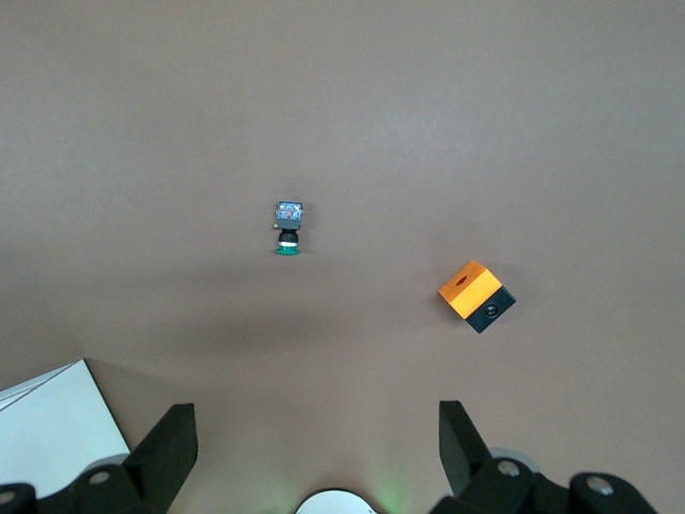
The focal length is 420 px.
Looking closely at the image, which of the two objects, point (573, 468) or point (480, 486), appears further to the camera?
point (573, 468)

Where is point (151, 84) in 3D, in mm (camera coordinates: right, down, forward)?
(-286, -258, 607)

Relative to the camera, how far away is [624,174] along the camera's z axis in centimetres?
62.2

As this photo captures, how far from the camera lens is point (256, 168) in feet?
2.055

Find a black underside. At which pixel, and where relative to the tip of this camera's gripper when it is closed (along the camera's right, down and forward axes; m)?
(492, 311), offset (0.220, 0.014, 0.421)

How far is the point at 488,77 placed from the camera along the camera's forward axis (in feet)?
1.970

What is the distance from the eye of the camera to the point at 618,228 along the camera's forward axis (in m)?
0.636

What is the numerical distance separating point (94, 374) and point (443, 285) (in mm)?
592

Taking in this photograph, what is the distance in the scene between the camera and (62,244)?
0.647m

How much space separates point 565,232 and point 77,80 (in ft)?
2.531

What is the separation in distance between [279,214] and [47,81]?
397mm

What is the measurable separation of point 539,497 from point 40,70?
0.784m

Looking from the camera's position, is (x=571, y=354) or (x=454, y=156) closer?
(x=454, y=156)

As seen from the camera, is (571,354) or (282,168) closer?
(282,168)

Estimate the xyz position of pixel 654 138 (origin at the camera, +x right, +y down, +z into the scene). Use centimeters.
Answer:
(46.2, -17.9, 61.3)

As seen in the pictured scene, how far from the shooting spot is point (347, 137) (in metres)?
0.618

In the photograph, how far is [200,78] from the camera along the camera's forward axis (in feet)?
1.984

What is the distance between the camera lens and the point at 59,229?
0.644 m
